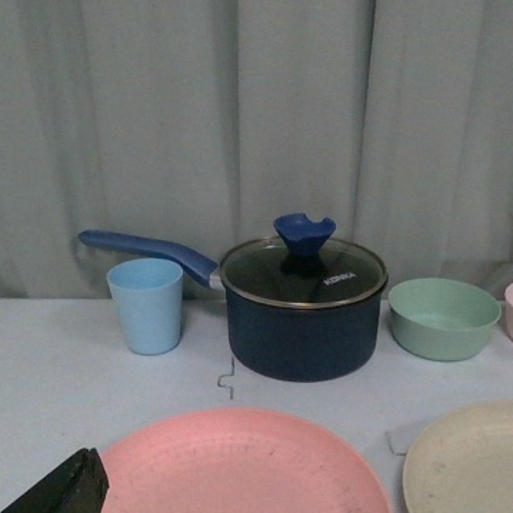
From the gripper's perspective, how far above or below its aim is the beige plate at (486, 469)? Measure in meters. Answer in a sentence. To bring the jaws onto the beige plate at (486, 469) vertically in the wrist view, the gripper should travel 0.246 m down.
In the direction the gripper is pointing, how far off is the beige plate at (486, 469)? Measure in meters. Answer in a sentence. The gripper's remaining advance to be level with the beige plate at (486, 469) is 0.256 m.
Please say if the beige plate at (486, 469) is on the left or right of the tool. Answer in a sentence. Relative to the end effector, the beige plate at (486, 469) falls on the right.
